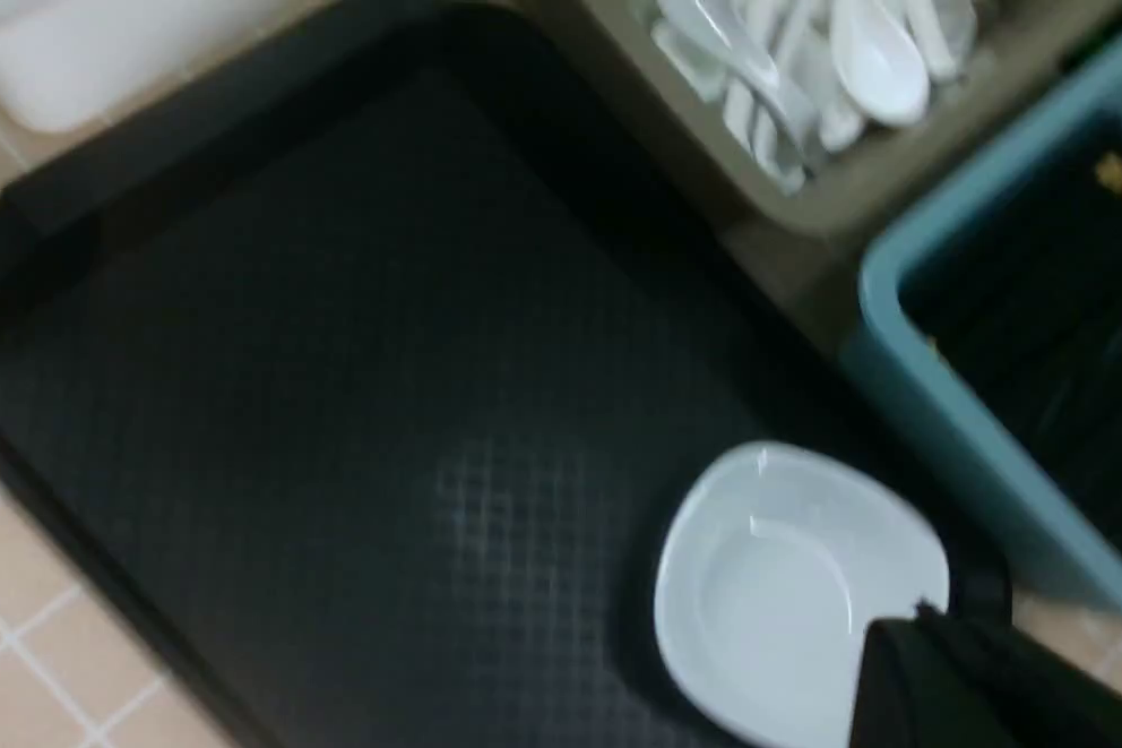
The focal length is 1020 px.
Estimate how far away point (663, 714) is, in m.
0.428
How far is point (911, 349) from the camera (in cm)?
40.6
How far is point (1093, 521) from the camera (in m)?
0.482
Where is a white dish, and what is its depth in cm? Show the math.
Position in the image: (800, 550)
Opposite edges: (710, 718), (866, 475)
Apparent size = √((866 − 710)² + (718 − 475)²) = 289 px
Physical size ≈ 12.7 cm
Depth = focal length × physical size ÷ apparent size = 1020 × 12.7 ÷ 289 = 44.8 cm
